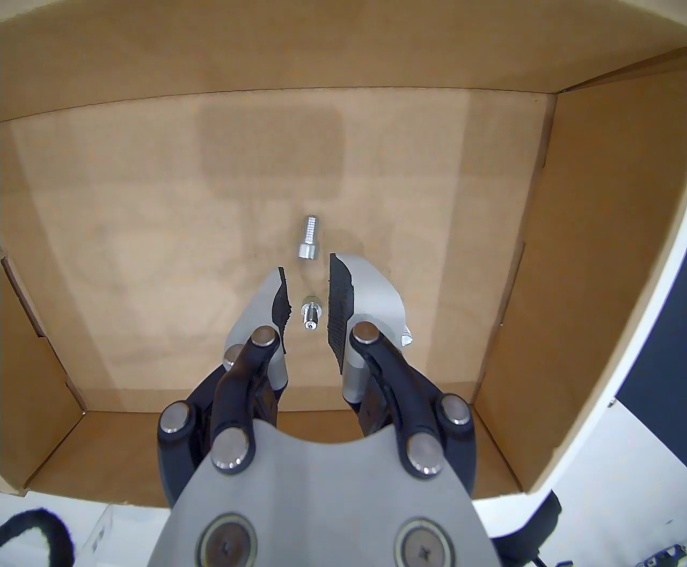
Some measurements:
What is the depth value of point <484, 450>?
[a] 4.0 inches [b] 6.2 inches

[b] 6.2 inches

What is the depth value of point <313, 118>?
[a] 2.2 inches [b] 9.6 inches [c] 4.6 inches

[c] 4.6 inches

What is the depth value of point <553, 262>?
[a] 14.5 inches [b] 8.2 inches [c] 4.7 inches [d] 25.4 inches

[c] 4.7 inches

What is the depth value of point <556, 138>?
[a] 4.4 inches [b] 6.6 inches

[a] 4.4 inches

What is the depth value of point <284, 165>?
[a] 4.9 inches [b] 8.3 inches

[a] 4.9 inches

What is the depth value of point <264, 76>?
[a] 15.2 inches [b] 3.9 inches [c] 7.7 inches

[b] 3.9 inches

